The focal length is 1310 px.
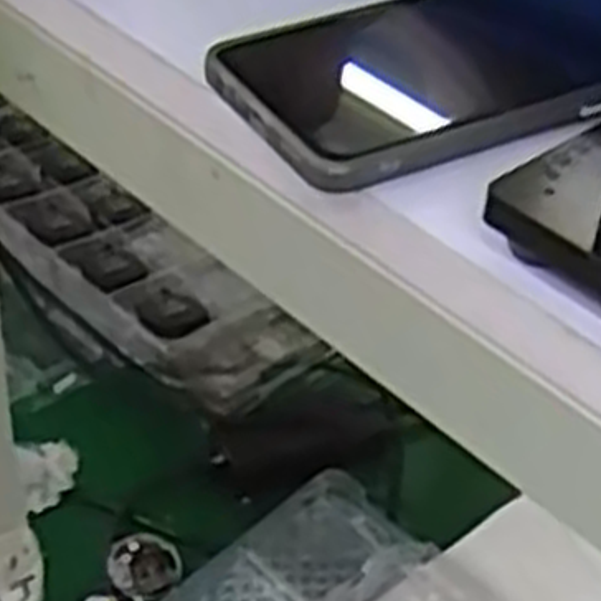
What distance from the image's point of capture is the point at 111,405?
894 millimetres

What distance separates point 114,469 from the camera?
0.869 metres

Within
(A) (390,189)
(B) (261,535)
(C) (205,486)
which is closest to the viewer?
(A) (390,189)

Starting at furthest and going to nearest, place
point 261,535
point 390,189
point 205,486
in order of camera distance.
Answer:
1. point 205,486
2. point 261,535
3. point 390,189

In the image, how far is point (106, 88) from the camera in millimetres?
407

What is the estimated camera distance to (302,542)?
788 mm

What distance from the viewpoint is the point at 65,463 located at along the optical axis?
66.6cm

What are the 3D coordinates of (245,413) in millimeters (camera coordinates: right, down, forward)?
(-38, 77, 895)

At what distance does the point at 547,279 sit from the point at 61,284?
64.2cm

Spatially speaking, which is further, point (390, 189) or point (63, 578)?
point (63, 578)

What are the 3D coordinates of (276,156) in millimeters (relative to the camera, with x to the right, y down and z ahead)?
(-7, -41, 368)

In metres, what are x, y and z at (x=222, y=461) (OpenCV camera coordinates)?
(-0.052, 0.107, 0.875)

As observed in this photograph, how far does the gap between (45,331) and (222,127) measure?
0.644 m

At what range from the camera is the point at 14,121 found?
106.6 cm

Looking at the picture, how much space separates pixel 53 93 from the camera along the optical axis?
452 mm

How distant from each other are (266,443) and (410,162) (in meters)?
0.547

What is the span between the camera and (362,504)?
0.805m

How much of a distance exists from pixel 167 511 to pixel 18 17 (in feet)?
1.568

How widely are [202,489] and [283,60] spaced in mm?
439

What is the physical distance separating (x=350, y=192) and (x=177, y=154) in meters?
0.087

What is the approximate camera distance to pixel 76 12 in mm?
425

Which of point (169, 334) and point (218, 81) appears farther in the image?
point (169, 334)
